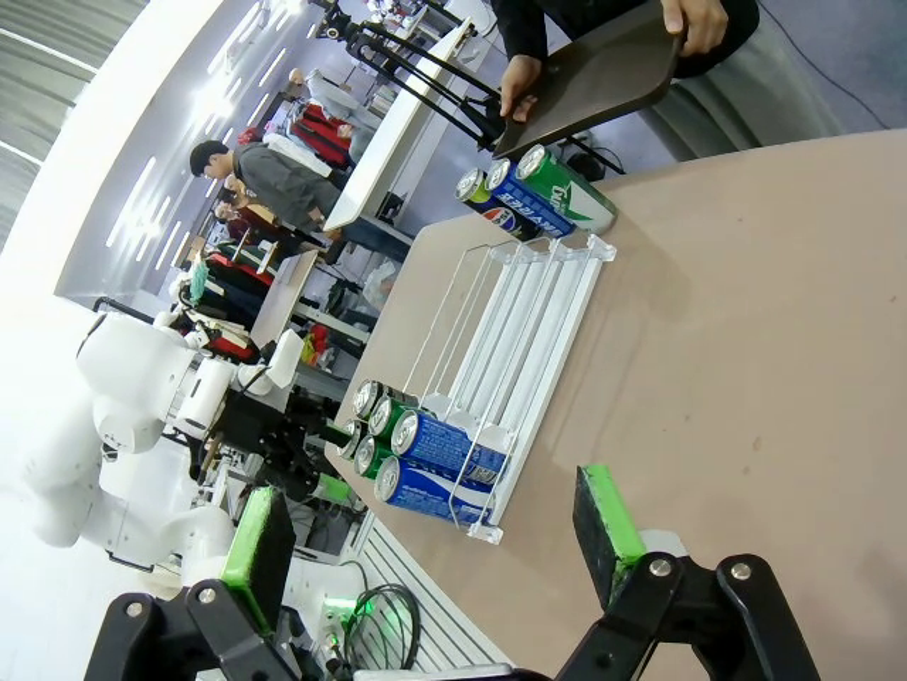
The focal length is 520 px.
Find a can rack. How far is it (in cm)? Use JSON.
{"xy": [496, 397], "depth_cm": 67.0}
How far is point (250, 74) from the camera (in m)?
3.974
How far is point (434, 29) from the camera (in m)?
3.299
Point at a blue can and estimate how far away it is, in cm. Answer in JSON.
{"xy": [502, 183], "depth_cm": 63.8}
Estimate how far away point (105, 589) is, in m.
2.210
